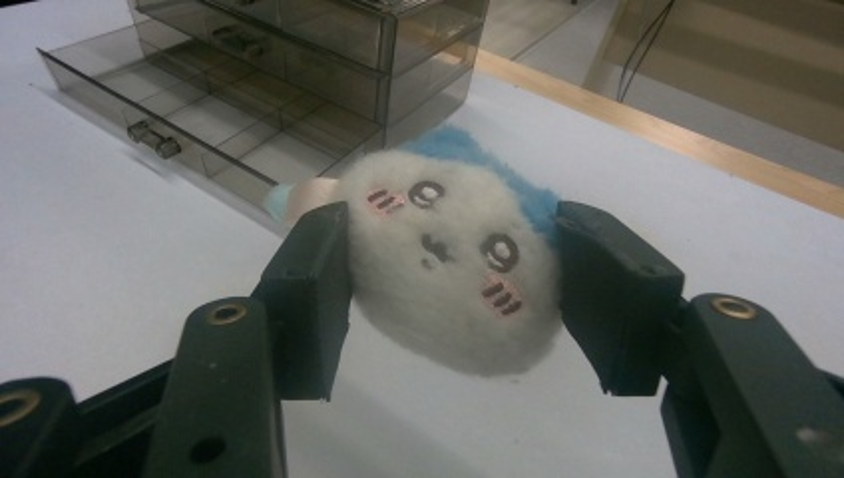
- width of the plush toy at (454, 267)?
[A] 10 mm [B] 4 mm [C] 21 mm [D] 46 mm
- D
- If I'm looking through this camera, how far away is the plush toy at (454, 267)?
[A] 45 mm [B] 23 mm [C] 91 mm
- C
